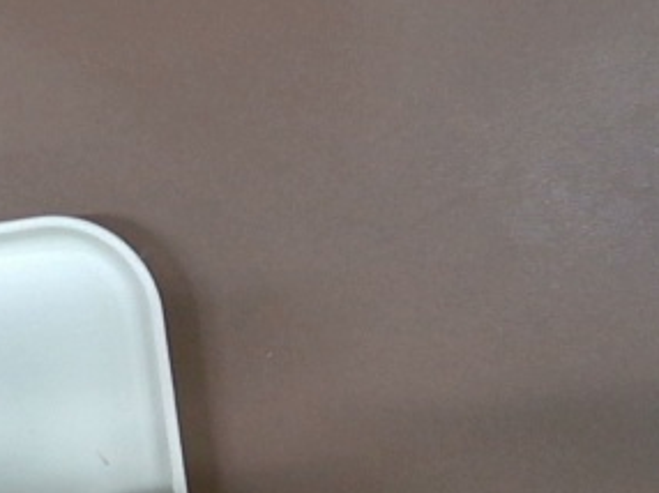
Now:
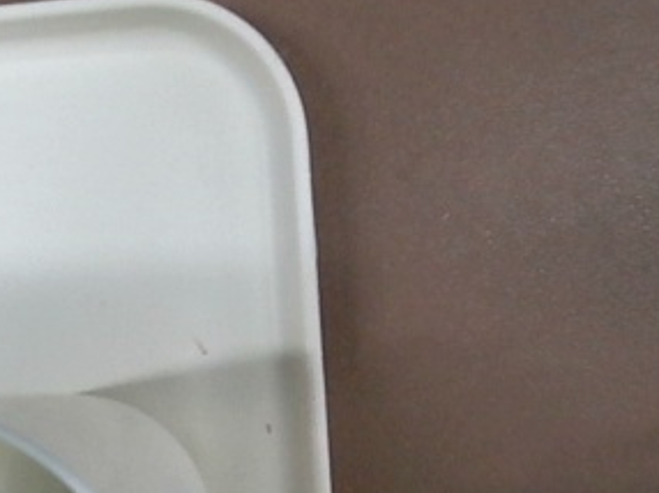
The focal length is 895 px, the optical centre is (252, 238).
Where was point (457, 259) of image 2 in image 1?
[283, 400]
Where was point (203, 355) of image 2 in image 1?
[105, 484]
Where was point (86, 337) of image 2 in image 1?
[19, 475]
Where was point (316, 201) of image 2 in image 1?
[179, 365]
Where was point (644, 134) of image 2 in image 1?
[410, 301]
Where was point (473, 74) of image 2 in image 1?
[285, 265]
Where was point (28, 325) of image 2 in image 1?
out of view
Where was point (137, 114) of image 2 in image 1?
[44, 310]
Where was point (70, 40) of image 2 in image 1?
out of view
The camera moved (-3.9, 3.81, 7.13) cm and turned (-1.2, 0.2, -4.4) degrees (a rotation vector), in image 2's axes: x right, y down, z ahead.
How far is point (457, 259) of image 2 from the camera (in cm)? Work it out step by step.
Same point in image 1: (283, 400)
Lens distortion: small
With the camera's turn undone = (283, 400) rotated by (1.2, -0.2, 4.4) degrees = (268, 382)
Disparity in x = 268 - 457 = -189 px
Pixels from centre = 268 - 252 = 16 px
Depth = (focal length * move right - pixels from centre * move ahead) / disparity = (895 * (-3.9) - 16 * 7.13) / (-189) = (-3490.5 - 114.08) / (-189) = -3604.58 / (-189) = 19.1 cm
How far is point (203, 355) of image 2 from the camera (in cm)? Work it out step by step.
Same point in image 1: (105, 484)
Lens distortion: small
With the camera's turn undone = (105, 484) rotated by (1.2, -0.2, 4.4) degrees = (85, 452)
Disparity in x = 85 - 203 = -118 px
Pixels from centre = 85 - 252 = -167 px
Depth = (focal length * move right - pixels from centre * move ahead) / disparity = (895 * (-3.9) - (-167) * 7.13) / (-118) = (-3490.5 - (-1190.71)) / (-118) = -2299.79 / (-118) = 19.5 cm
